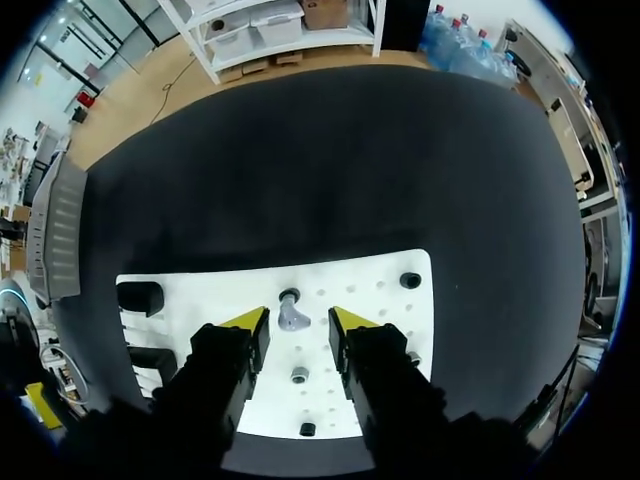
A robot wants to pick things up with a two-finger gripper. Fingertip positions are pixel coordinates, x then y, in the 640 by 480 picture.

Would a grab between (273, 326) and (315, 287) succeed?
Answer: Yes

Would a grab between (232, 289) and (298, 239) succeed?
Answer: No

